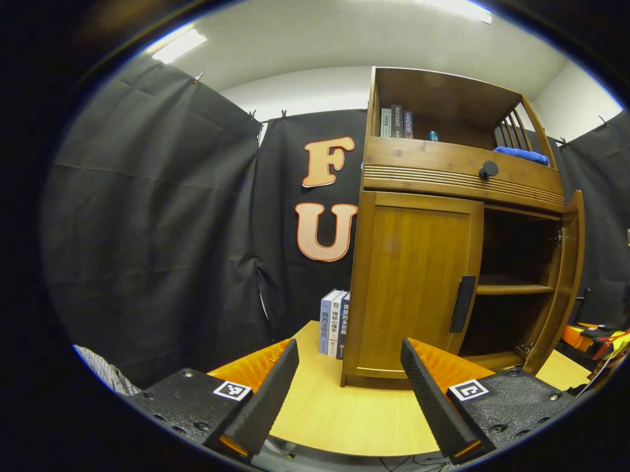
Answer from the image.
(1) how far is the point at [376, 329] from the point at [356, 292] in real life
No need to be exact.
Solution: 63 mm
(2) Need the farther of the point at [356, 292] and the point at [338, 244] from the camera.
Solution: the point at [338, 244]
(3) Does the gap between the lens and the point at [291, 280] exceed 2000 mm? Answer yes or no.
Solution: no
(4) distance camera the point at [404, 228]
No need to be exact.
Solution: 217 mm
(5) Please give distance of the point at [338, 244] from the point at [386, 143]. No need to be exact.
Solution: 436 mm
(6) How far is the point at [376, 329] from where the picture was taken? No need to be exact.
Solution: 229 mm
(7) How far into the scene is the point at [348, 351], counting from the camera? No need to be exact.
Solution: 238 mm
(8) Estimate the distance from the camera to the point at [386, 143]. No need to be exact.
Solution: 215 mm
